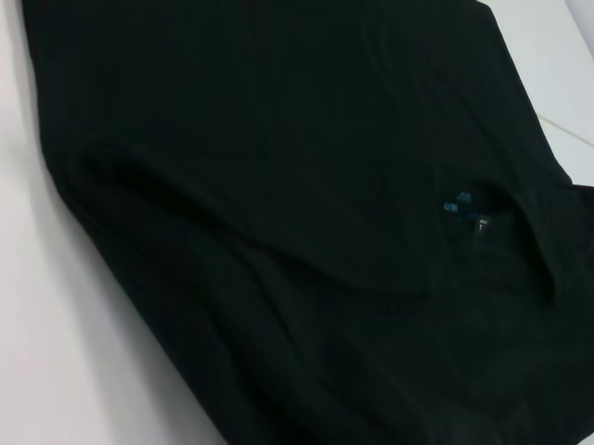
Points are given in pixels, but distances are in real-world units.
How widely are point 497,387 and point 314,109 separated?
190 millimetres

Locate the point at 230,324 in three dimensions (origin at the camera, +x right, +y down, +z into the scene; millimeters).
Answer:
(-22, 37, 213)

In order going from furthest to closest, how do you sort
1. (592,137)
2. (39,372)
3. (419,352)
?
(592,137) > (419,352) > (39,372)

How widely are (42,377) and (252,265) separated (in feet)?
0.302

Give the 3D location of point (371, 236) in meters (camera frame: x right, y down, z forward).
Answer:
(0.044, 0.006, 0.305)

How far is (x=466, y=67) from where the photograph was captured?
50.1cm

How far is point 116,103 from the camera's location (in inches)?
9.06

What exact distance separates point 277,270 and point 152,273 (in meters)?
0.060

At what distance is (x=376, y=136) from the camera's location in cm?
35.5

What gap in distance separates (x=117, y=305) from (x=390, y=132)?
23.3cm

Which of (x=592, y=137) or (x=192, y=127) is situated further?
(x=592, y=137)

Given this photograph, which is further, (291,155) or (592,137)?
(592,137)

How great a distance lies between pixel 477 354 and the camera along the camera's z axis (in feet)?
1.066

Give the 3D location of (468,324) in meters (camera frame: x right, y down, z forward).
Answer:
(0.104, 0.057, 0.331)

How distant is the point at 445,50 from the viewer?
0.488 m

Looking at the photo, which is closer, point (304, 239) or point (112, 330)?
point (112, 330)

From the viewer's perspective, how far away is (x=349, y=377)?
243mm

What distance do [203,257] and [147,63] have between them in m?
0.095

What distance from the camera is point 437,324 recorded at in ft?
1.021

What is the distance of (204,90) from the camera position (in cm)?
27.0

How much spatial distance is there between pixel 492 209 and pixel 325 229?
18.9 centimetres

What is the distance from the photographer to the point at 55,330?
0.176 m

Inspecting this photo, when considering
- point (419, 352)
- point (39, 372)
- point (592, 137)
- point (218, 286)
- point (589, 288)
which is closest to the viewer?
point (39, 372)
